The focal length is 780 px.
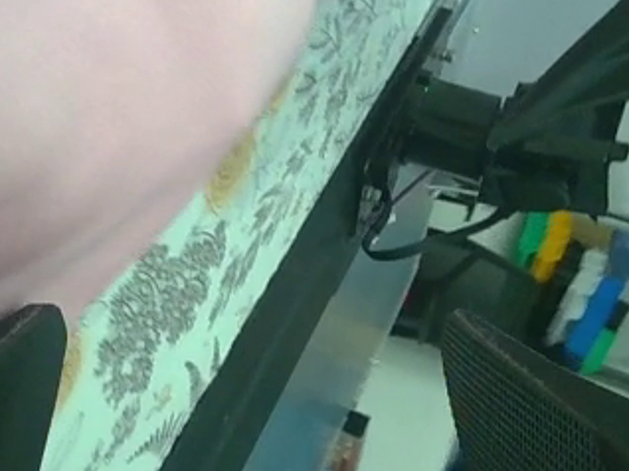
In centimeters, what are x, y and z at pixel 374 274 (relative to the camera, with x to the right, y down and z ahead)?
(5.3, 3.5, 70.8)

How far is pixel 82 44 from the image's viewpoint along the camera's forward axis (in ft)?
0.408

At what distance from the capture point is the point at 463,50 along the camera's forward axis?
0.790 metres

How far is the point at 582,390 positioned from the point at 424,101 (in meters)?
0.441

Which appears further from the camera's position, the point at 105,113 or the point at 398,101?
the point at 398,101

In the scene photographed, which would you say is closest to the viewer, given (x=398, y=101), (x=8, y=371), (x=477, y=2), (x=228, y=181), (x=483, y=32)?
(x=8, y=371)

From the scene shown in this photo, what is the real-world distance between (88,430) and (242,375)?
0.159 m

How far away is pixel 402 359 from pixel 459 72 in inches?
83.33

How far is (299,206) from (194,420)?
11.4 centimetres

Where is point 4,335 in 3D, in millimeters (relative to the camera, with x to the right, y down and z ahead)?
(-49, 16, 119)

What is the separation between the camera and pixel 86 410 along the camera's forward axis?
0.223 meters

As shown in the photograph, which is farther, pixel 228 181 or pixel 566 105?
pixel 228 181

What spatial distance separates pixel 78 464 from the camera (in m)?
0.230

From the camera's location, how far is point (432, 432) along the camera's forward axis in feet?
8.762

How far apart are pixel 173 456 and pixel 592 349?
308.2 centimetres

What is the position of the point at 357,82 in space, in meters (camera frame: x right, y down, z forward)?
(0.022, -0.080, 0.410)

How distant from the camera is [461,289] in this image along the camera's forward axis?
2.917m

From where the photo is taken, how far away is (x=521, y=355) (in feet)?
0.383

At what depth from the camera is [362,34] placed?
15.22 inches

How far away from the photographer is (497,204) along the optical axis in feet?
1.741

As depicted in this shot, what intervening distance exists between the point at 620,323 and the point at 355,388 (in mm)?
2518

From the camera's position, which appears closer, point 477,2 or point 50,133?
point 50,133

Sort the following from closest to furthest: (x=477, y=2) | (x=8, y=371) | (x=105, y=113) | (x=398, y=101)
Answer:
(x=8, y=371)
(x=105, y=113)
(x=398, y=101)
(x=477, y=2)
